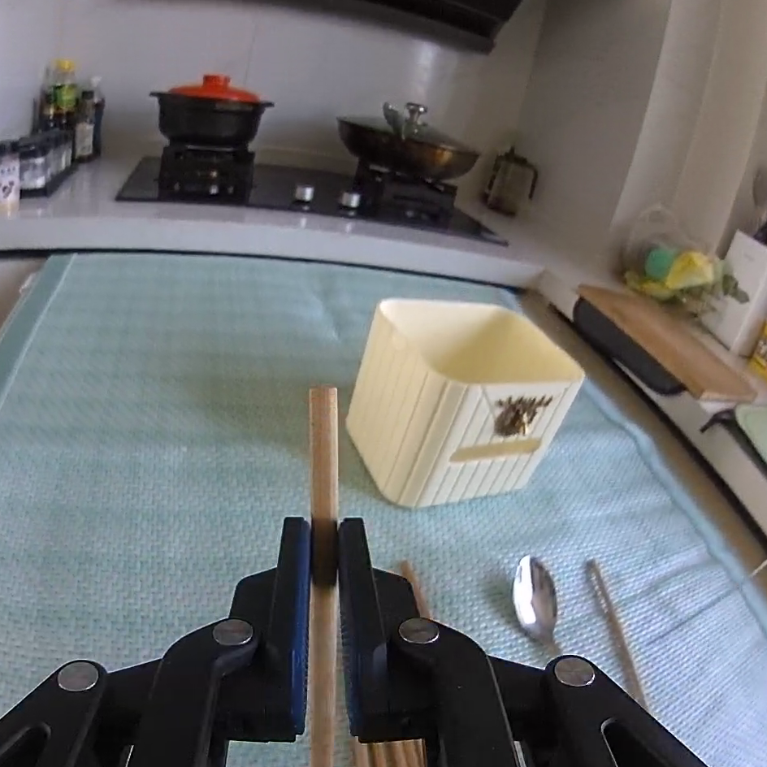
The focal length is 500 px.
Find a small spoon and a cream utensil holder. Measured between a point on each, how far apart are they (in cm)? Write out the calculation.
Small spoon: pixel (532, 584), depth ≈ 32.6 cm
Cream utensil holder: pixel (465, 393), depth ≈ 33.0 cm
Gap in the image plane ≈ 15.0 cm
Depth gap = 33.0 - 32.6 = 0.4 cm
Distance = sqrt(gap in the image plane^2 + depth gap^2) = sqrt(15.0^2 + 0.4^2) = 15.0 cm
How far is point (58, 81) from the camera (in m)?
0.844
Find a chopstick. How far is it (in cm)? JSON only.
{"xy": [591, 565], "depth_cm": 37.3}
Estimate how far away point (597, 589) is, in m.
0.354
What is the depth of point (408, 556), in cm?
35.9
